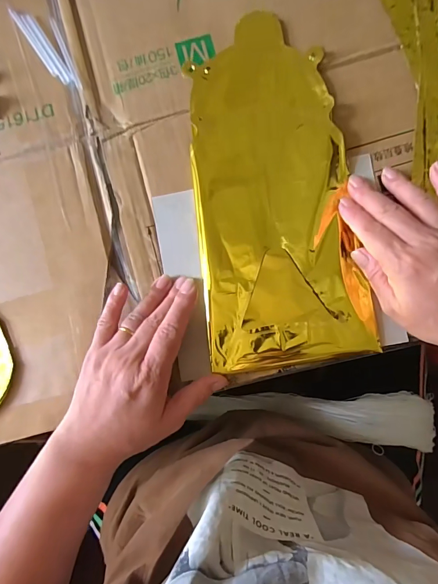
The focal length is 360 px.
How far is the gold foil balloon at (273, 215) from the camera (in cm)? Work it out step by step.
Edges: (243, 16), (305, 363)
Physical span ≈ 30.3 cm
Span in the image = √((305 − 243)² + (363 − 16)²) = 352 px
Distance from the camera = focal length × physical span / span in the image = 360 × 30.3 / 352 = 31.0 cm
